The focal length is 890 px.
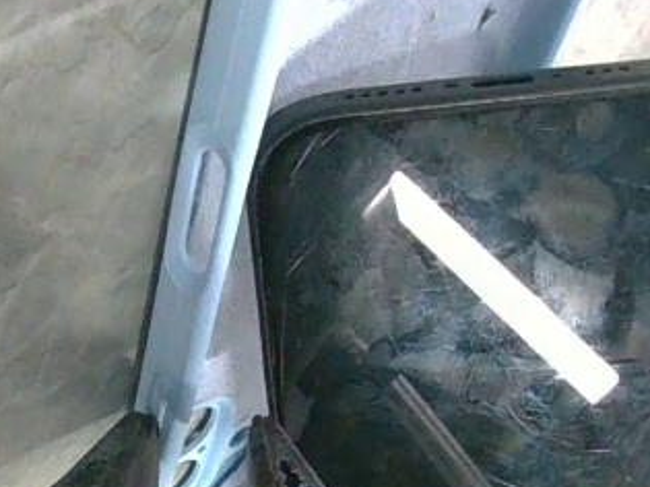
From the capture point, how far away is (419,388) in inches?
6.07

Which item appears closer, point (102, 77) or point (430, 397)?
point (102, 77)

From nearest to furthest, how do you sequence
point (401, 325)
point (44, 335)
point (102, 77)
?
point (102, 77), point (44, 335), point (401, 325)

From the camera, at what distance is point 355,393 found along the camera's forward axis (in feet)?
0.500

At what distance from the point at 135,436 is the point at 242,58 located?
0.182 ft

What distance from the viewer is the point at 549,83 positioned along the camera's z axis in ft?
0.453

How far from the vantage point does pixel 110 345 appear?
137mm

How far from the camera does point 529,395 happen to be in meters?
0.158

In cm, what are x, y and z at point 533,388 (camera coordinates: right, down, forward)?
(3.6, 2.6, 15.8)

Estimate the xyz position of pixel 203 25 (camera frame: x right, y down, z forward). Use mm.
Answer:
(-15, -26, 110)

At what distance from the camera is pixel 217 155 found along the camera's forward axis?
0.119 m

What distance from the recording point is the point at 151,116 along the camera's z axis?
0.113m

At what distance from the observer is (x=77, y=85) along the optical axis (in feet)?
0.326

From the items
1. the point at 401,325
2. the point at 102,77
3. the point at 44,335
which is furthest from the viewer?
the point at 401,325

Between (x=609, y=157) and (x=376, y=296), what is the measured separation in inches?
1.61

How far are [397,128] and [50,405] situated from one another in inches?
2.65

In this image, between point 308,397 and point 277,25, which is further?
point 308,397

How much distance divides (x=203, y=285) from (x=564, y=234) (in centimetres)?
5.9

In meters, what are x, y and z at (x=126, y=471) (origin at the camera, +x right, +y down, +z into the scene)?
(-0.026, 0.030, 0.112)

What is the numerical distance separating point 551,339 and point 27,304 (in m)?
0.087

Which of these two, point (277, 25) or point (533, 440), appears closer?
point (277, 25)

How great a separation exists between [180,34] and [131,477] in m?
0.057

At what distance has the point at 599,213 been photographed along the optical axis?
14.6cm
